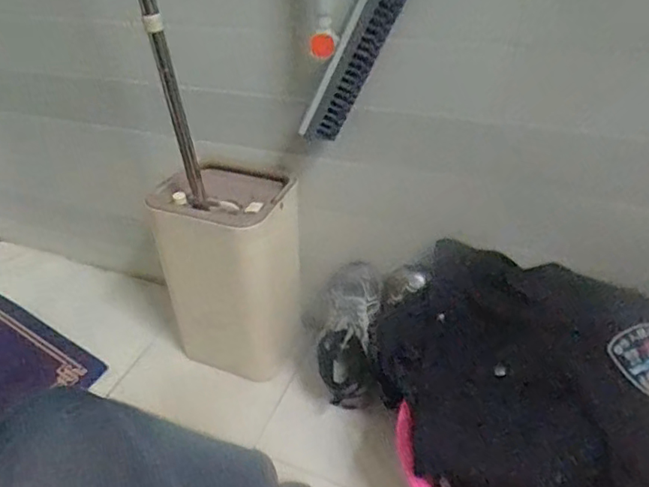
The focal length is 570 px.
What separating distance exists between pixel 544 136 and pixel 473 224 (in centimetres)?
17.1

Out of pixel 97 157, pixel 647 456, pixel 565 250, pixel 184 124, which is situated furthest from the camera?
pixel 97 157

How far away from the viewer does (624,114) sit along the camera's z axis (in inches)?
30.08

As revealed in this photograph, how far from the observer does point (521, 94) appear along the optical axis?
801 mm

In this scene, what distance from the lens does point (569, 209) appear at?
0.851m

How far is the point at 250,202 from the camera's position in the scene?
0.870 metres

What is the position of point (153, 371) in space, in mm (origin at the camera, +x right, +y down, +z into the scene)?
(-343, 257, 1122)

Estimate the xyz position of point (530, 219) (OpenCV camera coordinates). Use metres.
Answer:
(0.307, -0.036, 0.877)

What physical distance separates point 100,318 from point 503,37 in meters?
1.007

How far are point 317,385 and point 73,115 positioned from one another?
0.692 meters

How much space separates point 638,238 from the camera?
82.7cm

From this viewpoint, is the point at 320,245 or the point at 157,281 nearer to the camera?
the point at 320,245

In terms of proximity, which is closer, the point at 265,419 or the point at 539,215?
the point at 539,215

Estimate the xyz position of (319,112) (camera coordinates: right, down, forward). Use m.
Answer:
(-0.008, -0.186, 0.810)

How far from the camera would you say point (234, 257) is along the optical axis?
2.915 ft

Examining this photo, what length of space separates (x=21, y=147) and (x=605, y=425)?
3.867 feet

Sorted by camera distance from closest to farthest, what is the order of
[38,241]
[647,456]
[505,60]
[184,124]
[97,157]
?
[647,456] < [505,60] < [184,124] < [97,157] < [38,241]

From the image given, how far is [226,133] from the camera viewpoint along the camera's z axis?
0.959m

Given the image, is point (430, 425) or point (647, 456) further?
point (430, 425)

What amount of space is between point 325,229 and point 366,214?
8.1 cm

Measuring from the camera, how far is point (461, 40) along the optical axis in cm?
76.4

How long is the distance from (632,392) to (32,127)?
1.138 m

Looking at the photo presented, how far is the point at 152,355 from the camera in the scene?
115.4 cm
